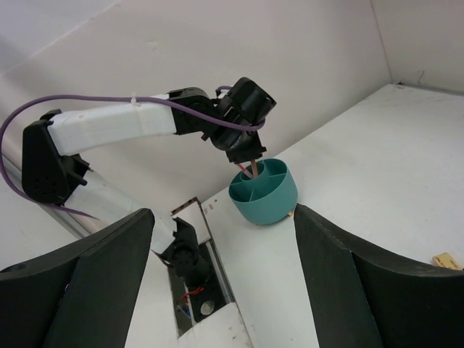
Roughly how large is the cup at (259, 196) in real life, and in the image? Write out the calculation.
Real size ~ 13.9 cm
Opposite edges: (238, 209), (292, 178)
Apparent size = sqrt((292 - 238)**2 + (209 - 178)**2) = 62 px
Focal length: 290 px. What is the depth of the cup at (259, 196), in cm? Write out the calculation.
Depth = focal length * real size / apparent size = 290 * 13.9 / 62 = 65.0 cm
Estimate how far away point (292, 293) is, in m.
0.505
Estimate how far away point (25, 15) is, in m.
0.623
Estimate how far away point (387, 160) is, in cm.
63.8
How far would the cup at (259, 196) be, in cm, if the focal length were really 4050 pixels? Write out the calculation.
Depth = focal length * real size / apparent size = 4050 * 13.9 / 62 = 908.0 cm
